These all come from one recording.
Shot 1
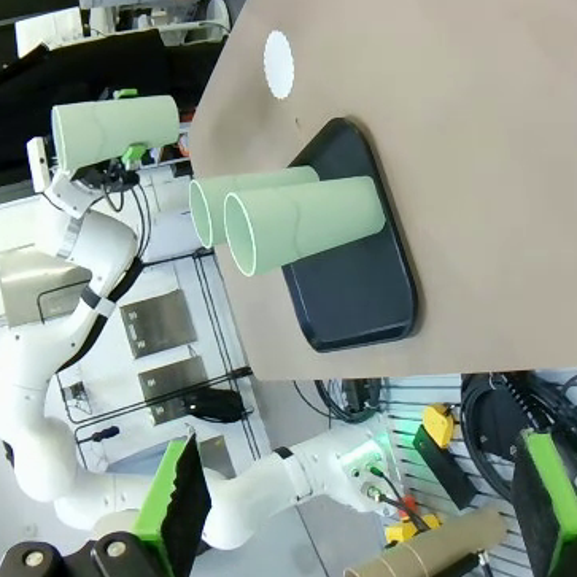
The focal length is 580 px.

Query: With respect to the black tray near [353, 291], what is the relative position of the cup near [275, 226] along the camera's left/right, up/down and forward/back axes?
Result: 0.077 meters to the left / 0.063 meters up / 0.185 meters back.
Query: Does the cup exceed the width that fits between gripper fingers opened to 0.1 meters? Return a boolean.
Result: False
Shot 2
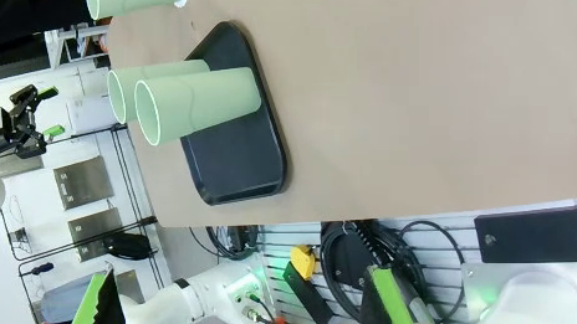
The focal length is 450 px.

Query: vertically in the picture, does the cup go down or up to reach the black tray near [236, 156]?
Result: Down.
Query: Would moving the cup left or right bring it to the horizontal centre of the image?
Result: Right.
